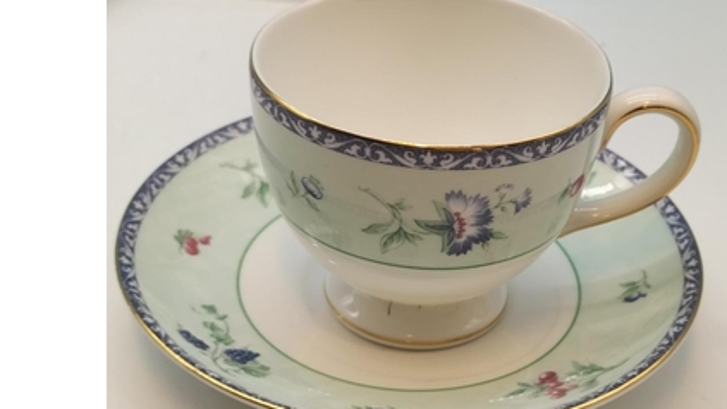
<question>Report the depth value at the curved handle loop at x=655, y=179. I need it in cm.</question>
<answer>roughly 39.0 centimeters</answer>
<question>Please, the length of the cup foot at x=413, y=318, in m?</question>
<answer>roughly 0.039 meters</answer>
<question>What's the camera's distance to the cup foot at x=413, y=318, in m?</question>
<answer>roughly 0.386 meters</answer>
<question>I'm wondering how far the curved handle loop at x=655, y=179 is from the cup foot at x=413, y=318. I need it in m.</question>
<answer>roughly 0.067 meters</answer>
